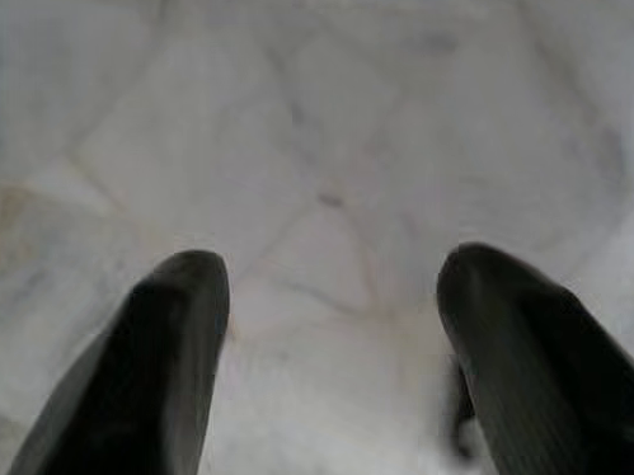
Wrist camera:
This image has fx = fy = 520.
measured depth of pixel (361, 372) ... 70.2 centimetres
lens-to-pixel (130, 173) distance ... 77.7 centimetres
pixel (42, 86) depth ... 81.9 centimetres
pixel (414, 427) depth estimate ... 69.1 centimetres
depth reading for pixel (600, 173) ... 68.8 centimetres
